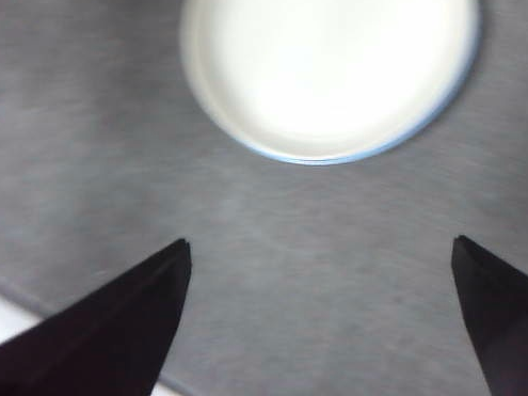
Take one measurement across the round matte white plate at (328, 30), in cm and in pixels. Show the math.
Physical span ≈ 23.4 cm
Edge pixels: (181, 26), (476, 26)
Span in pixels = 476 - 181 = 295 px
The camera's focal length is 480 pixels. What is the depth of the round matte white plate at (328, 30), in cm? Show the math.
Depth = focal length * physical span / span in pixels = 480 * 23.4 / 295 = 38.1 cm
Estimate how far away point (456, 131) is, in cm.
32.9
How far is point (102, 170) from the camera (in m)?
0.386
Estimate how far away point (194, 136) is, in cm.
37.5
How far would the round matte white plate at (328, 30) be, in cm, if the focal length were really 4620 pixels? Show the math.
Depth = focal length * physical span / span in pixels = 4620 * 23.4 / 295 = 366.5 cm
